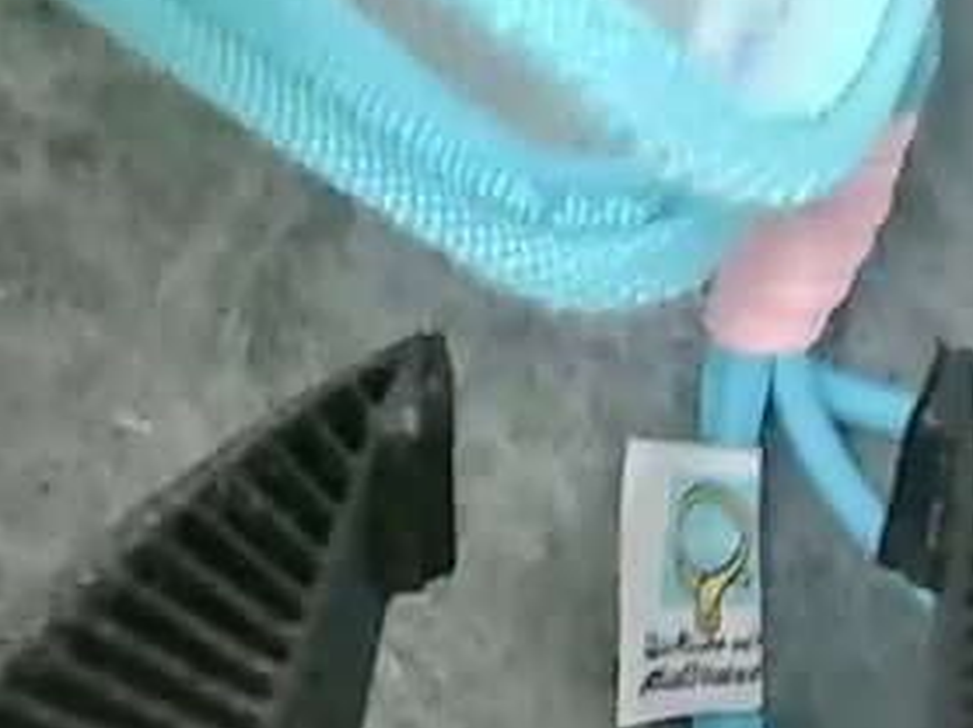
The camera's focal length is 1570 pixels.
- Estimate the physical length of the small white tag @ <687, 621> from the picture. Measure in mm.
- About 30 millimetres
